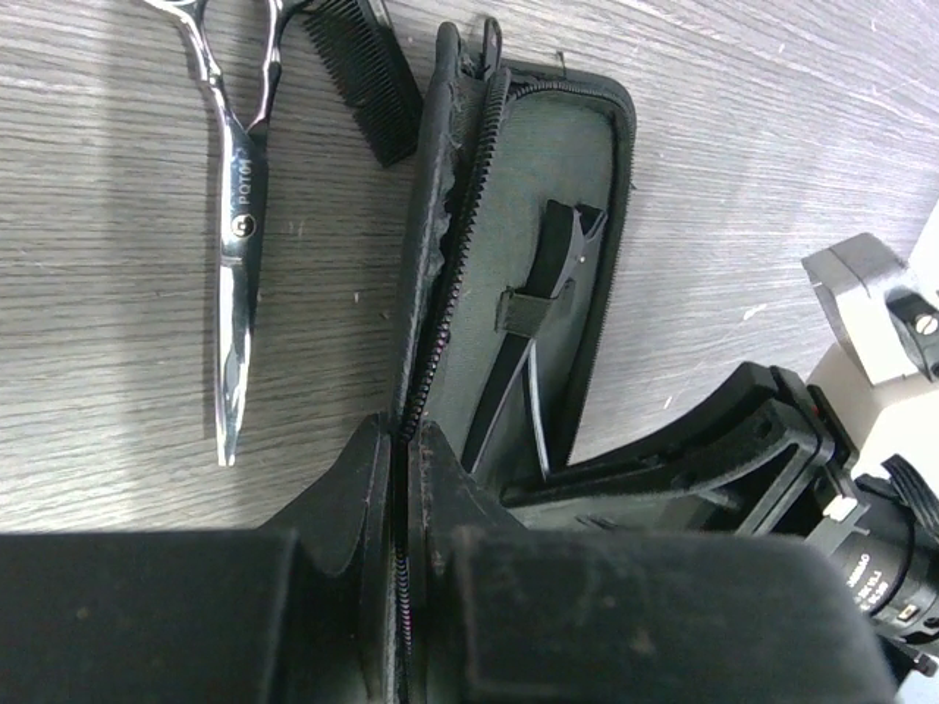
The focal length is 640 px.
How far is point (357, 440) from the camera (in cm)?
12.6
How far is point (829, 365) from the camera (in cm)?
24.3
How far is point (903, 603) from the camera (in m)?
0.225
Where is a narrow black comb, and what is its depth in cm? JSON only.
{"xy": [373, 69], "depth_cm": 17.6}
